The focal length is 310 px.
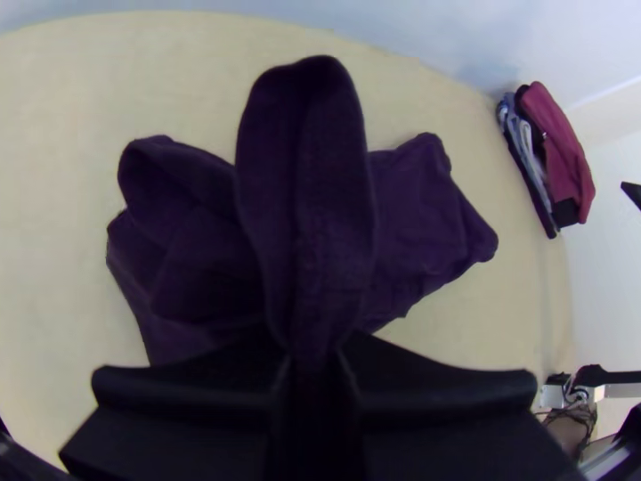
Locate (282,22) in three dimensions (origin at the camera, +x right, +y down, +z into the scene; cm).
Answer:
(-4.7, -28.6, 32.8)

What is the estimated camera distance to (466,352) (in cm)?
36.4

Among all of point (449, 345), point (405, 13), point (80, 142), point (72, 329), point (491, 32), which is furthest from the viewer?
point (491, 32)

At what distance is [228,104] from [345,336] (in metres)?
0.27

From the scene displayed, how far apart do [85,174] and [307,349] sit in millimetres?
243

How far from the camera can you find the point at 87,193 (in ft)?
0.64

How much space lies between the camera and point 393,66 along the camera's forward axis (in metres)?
0.41

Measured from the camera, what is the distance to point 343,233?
0.269 ft

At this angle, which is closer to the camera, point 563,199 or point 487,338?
point 487,338

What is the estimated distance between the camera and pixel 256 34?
30.5 cm

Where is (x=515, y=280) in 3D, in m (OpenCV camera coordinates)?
(0.343, 0.068, 0.461)

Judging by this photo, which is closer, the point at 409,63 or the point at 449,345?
the point at 449,345

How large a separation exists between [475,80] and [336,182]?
742mm

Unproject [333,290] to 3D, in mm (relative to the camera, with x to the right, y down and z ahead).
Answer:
(3, 13, 79)

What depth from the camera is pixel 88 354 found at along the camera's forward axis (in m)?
0.17

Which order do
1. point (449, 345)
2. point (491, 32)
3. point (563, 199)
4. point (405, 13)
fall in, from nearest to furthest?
1. point (449, 345)
2. point (405, 13)
3. point (491, 32)
4. point (563, 199)

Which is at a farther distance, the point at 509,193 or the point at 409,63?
the point at 509,193

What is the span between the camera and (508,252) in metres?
0.46

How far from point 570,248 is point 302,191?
94.9 cm

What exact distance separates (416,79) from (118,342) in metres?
0.52

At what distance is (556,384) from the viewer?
0.46 metres

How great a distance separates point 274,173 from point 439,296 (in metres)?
0.33

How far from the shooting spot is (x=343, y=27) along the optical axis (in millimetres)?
413
